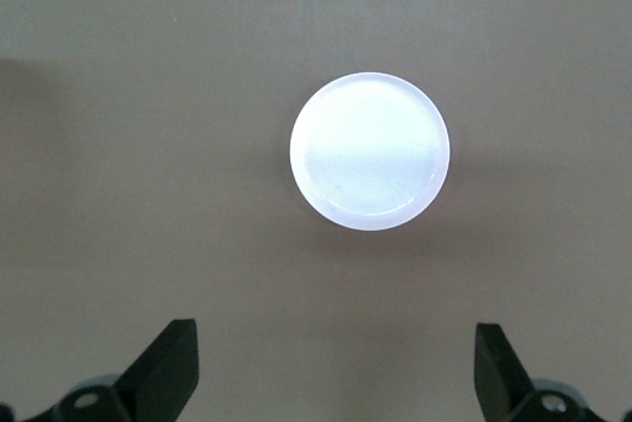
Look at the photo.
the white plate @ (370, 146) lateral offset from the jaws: 0.013m to the right
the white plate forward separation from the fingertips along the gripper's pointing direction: 0.402m
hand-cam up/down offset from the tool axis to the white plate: 0.031m up
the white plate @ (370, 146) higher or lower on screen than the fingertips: higher
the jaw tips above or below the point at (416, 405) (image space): above
